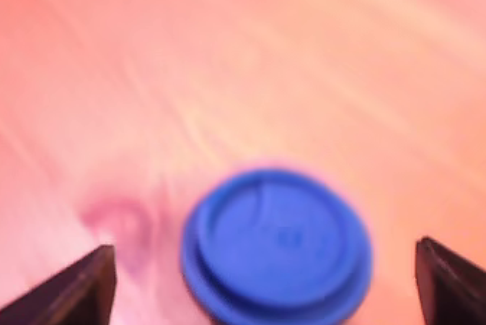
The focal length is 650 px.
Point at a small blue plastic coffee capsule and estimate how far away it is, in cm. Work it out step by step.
Location: (277, 272)
Edges: (200, 306), (366, 230)
Span in the image = sqrt((366 - 200)^2 + (306 - 230)^2) = 183 px
True span ≈ 3.4 cm
Distance from the camera = focal length * true span / span in the image = 650 * 3.4 / 183 = 12.1 cm
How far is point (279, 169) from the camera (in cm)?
13.1
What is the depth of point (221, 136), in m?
0.192
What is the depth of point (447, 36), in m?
0.225
